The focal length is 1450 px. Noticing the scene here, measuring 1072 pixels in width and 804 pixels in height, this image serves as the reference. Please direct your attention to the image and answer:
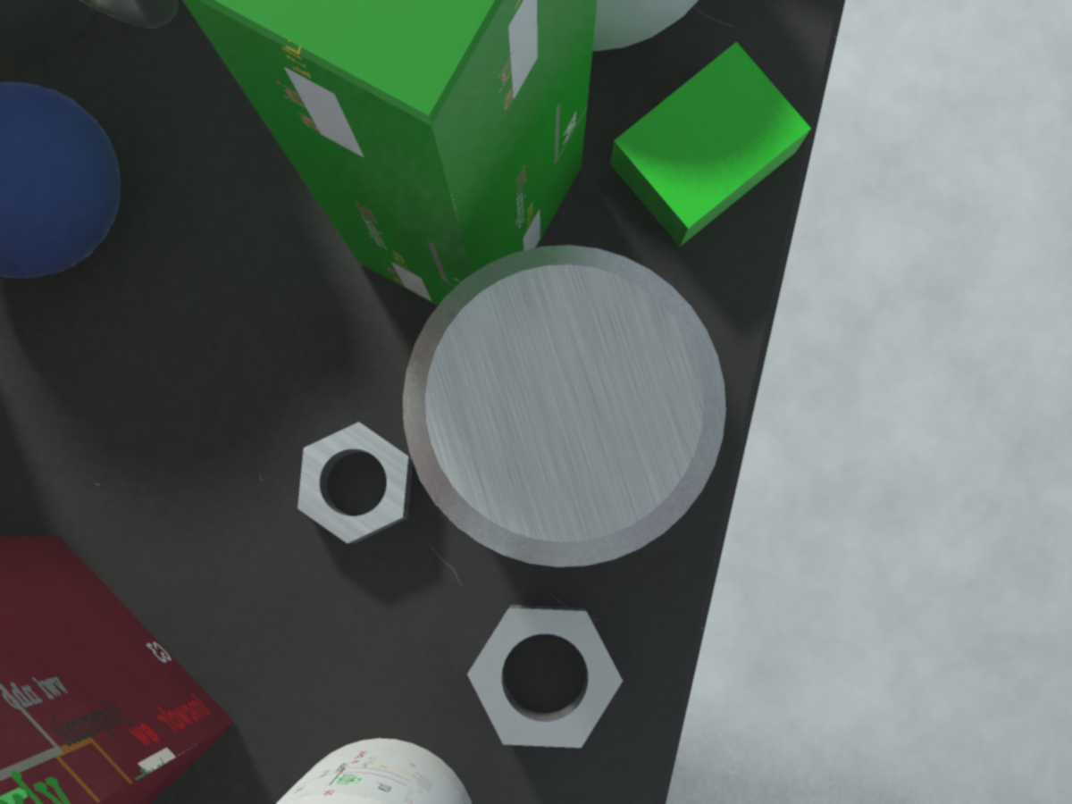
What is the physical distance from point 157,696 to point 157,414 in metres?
0.077

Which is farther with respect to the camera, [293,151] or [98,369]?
[98,369]

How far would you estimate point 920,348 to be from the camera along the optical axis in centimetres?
99.4

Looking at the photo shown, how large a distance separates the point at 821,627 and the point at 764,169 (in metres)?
0.668

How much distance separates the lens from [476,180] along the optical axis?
0.236m

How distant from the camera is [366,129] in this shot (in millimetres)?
207

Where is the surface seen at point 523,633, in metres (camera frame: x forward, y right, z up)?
(0.346, -0.003, -0.055)

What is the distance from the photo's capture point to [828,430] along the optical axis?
989 mm

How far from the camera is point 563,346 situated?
0.234 meters

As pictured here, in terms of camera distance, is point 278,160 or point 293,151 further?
point 278,160

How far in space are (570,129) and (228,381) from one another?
0.115 meters

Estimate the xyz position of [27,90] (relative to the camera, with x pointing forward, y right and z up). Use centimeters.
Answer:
(33.9, -11.9, 7.3)

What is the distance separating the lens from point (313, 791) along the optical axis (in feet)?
0.947

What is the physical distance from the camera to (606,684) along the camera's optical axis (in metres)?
0.345

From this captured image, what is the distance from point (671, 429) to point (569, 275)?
0.030 meters

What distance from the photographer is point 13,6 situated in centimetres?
34.7

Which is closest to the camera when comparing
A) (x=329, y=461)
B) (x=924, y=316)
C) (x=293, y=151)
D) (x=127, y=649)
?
(x=293, y=151)

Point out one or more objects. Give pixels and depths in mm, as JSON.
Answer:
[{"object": "nut", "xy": [561, 722], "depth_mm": 344}]
